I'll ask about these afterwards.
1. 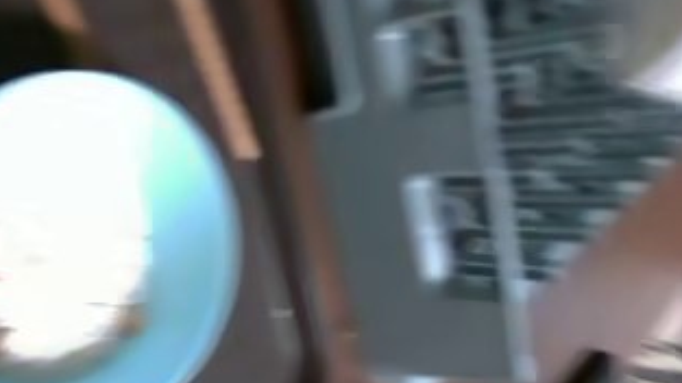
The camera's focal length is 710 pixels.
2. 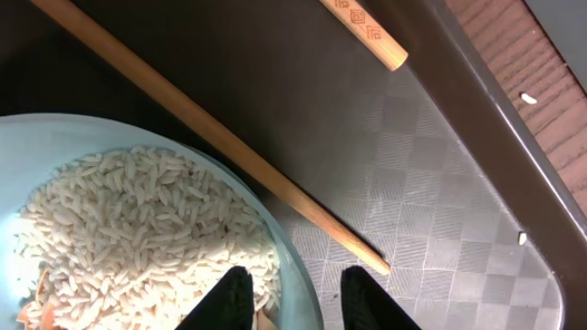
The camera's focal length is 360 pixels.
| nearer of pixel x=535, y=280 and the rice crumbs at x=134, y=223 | the rice crumbs at x=134, y=223 |
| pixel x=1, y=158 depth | 10 centimetres |
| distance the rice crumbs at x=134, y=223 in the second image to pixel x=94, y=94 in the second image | 5 centimetres |
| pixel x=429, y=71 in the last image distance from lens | 12 centimetres |
